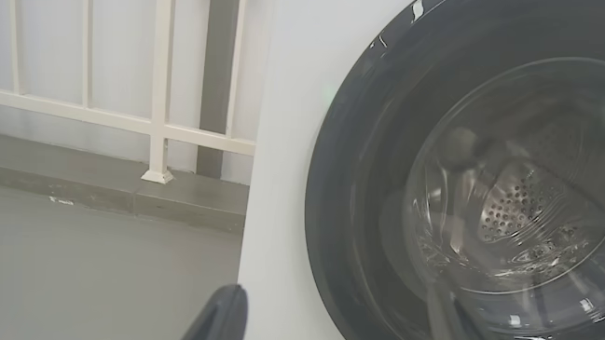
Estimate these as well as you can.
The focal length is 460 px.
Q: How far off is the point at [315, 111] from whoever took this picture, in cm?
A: 41.5cm.
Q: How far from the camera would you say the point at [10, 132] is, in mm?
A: 1332mm.
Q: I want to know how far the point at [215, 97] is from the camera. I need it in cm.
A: 123.3cm.
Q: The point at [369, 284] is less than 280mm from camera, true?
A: No.
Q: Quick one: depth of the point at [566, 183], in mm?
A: 453mm.
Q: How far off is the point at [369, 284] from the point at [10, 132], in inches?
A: 49.2in.
